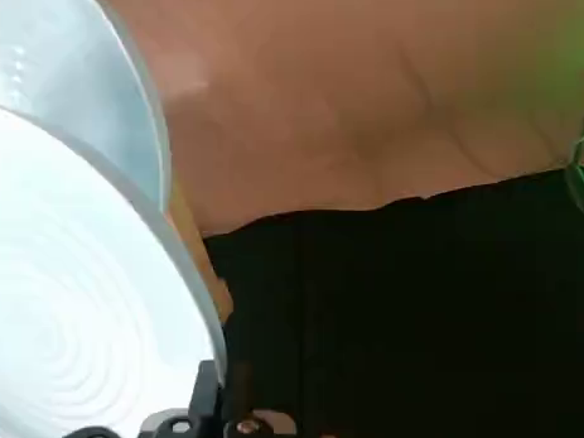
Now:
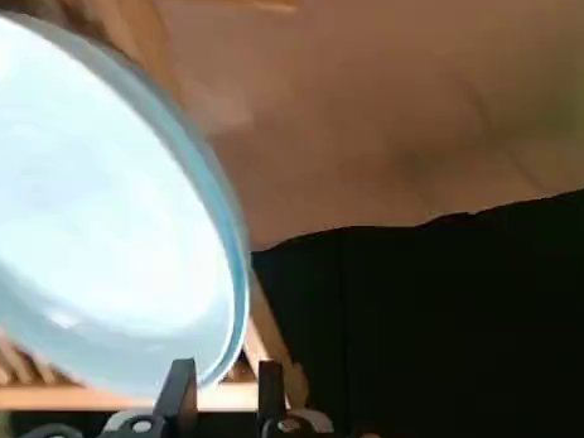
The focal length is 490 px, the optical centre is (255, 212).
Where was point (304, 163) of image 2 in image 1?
[261, 137]
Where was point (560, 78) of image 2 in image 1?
[495, 56]
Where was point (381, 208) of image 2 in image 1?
[337, 190]
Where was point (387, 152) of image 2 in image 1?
[340, 128]
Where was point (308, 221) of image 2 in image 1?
[267, 202]
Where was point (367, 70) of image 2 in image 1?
[316, 38]
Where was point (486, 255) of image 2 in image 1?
[436, 238]
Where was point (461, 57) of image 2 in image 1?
[402, 29]
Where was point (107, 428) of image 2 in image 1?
on the gripper
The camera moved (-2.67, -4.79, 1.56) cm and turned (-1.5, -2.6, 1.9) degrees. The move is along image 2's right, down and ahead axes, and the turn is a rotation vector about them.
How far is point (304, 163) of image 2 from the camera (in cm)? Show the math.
Same point in image 1: (261, 137)
Lens distortion: small
With the camera's turn undone = (261, 137) rotated by (1.5, 2.6, -1.9) degrees = (281, 123)
Parallax in y = 123 − 163 = -40 px
Pixels from centre = 123 − 212 = -89 px
Depth = (focal length × move down − pixels from centre × move ahead) / parallax = (490 × (-4.79) − (-89) × 1.56) / (-40) = (-2347.1 − (-138.84)) / (-40) = -2208.26 / (-40) = 55.2 cm
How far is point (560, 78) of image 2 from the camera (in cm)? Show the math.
Same point in image 1: (495, 56)
Lens distortion: small
With the camera's turn undone = (495, 56) rotated by (1.5, 2.6, -1.9) degrees = (520, 29)
Parallax in y = 29 − 78 = -49 px
Pixels from centre = 29 − 212 = -183 px
Depth = (focal length × move down − pixels from centre × move ahead) / parallax = (490 × (-4.79) − (-183) × 1.56) / (-49) = (-2347.1 − (-285.48)) / (-49) = -2061.62 / (-49) = 42.1 cm
